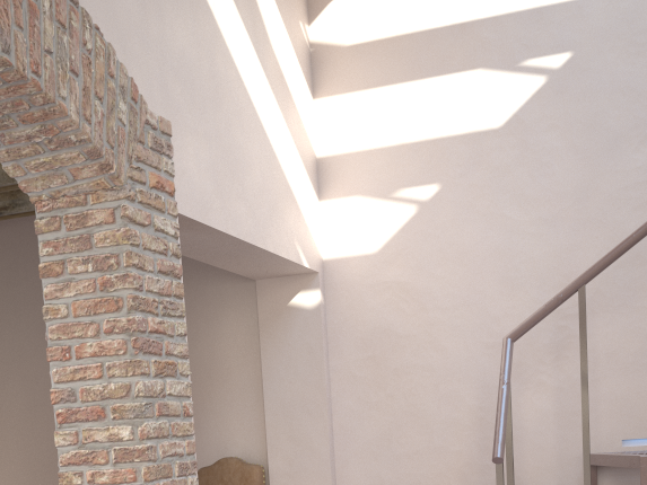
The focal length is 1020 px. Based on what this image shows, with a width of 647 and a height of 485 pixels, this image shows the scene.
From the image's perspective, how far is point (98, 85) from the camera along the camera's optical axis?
12.7 feet

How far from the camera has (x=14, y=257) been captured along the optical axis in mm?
6788

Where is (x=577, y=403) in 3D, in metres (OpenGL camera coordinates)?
(1.37, -0.83, -5.55)

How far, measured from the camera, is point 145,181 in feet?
13.4

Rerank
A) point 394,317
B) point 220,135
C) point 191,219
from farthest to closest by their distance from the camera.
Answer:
point 394,317 > point 220,135 > point 191,219

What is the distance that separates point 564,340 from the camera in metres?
5.63

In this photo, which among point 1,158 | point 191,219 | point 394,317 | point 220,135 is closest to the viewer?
point 1,158

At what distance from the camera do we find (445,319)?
5.84 metres

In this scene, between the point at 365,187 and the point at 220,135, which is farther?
the point at 365,187

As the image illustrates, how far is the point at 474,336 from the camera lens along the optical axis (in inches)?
227

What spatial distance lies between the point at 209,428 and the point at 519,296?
1976 millimetres

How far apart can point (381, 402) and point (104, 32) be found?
2.70 metres

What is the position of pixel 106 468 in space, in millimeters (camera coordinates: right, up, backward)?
(-819, -818, -3798)

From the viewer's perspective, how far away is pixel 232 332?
624 centimetres

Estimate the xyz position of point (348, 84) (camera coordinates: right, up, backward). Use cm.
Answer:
(13, 83, -624)

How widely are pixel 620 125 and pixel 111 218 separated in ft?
9.68

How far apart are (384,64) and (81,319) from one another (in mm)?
2843

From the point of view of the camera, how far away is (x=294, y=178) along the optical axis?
5.80 meters

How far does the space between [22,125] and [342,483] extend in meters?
3.00

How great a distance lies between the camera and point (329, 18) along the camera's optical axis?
6.33 meters

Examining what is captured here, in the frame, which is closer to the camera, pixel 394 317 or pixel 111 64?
pixel 111 64

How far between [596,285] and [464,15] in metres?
1.60

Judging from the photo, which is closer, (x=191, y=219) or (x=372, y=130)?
(x=191, y=219)
